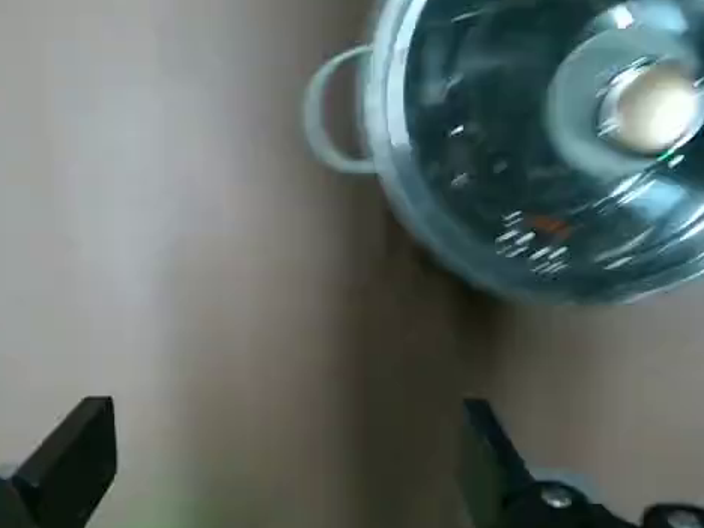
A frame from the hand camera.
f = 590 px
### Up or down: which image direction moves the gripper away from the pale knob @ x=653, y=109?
Down.

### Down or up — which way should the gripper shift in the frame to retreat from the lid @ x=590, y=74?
Down.

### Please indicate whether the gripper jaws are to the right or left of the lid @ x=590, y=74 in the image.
Left.

